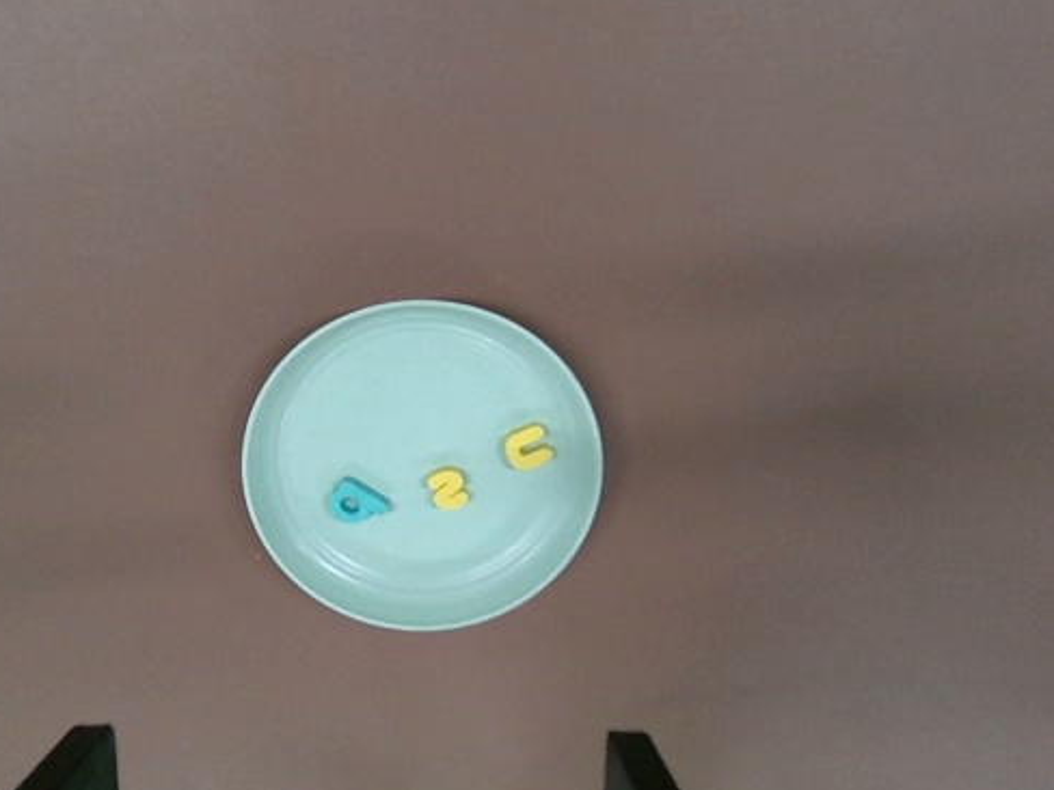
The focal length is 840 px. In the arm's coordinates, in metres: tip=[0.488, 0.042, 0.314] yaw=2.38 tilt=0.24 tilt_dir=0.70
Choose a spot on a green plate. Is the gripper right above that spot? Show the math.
Green plate: at (376, 389)
Where the gripper would land: (411, 358)
Gap right in the picture: about -0.020 m
Gap up in the picture: about -0.019 m
Picture right, in the arm's axes = (cos(yaw), sin(yaw)) = (cos(2.38), sin(2.38)) = (-0.724, 0.690)
Picture up, in the arm's axes = (-sin(yaw), cos(yaw)) = (-0.690, -0.724)
Move = gap right * picture right + gap up * picture up = -0.020 * (-0.724, 0.690) + (-0.019) * (-0.690, -0.724) = (0.028, 0.000) m
New position = tip + move = (0.488, 0.042) + (0.028, 0.000) = (0.516, 0.042) m
Length of the move = sqrt(0.028^2 + 0.000^2) = 0.028 m
Lined up (within 0.02 m)? 0.028 >= 0.02, so no
